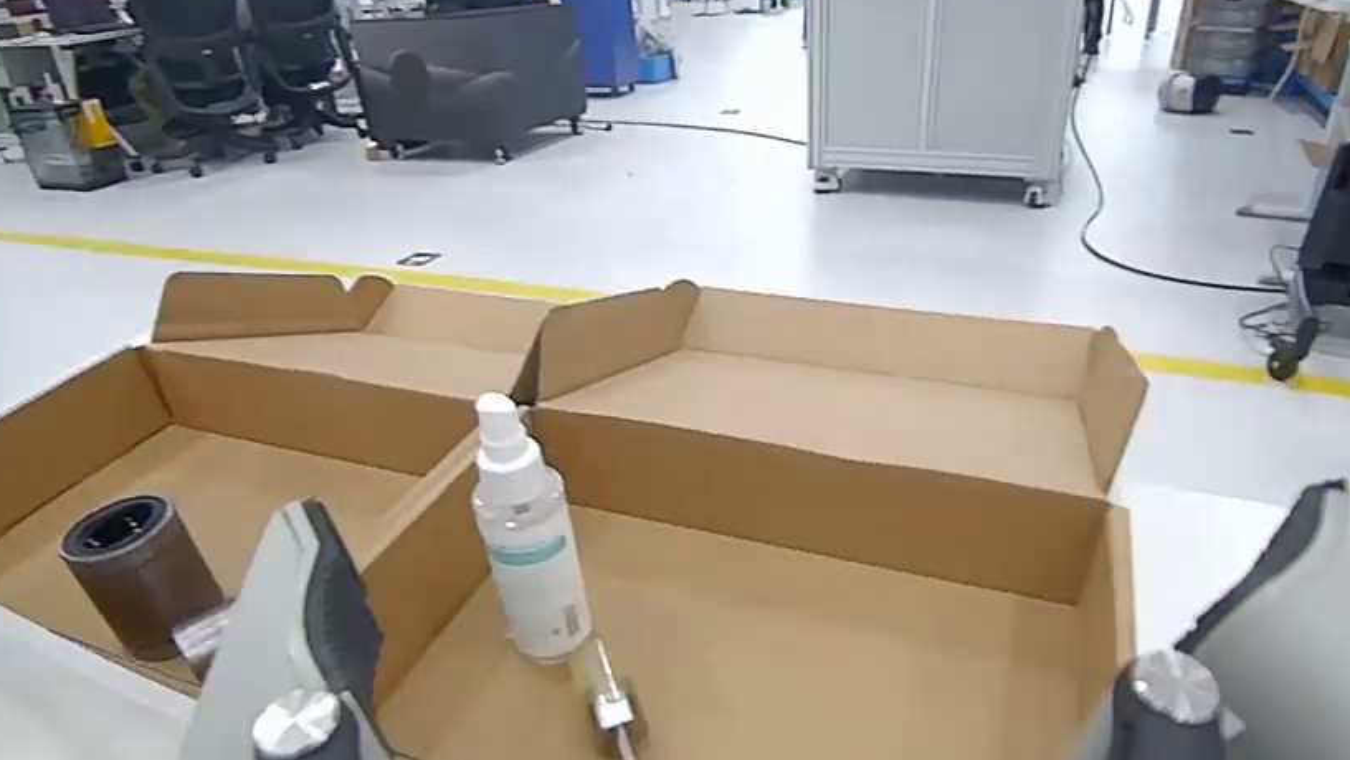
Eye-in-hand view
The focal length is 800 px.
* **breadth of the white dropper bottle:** 4 centimetres
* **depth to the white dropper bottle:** 34 centimetres
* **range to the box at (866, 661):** 38 centimetres
